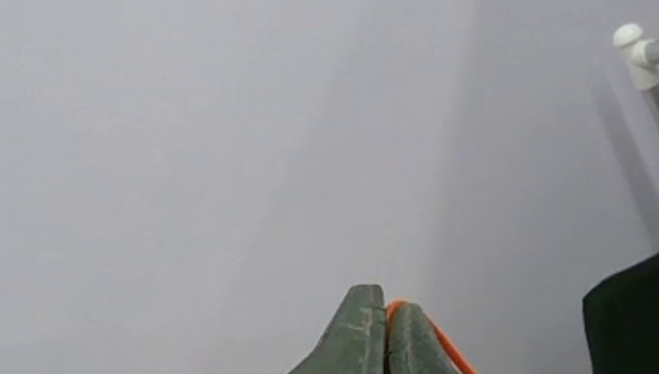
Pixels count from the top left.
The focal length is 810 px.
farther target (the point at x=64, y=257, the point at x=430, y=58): point at x=430, y=58
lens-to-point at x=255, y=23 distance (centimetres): 69.3
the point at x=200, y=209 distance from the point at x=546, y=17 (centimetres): 40.2
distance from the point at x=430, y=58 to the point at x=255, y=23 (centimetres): 17.1
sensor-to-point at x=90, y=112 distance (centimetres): 64.2
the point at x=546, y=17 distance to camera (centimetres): 80.9
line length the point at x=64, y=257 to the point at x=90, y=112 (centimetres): 11.4
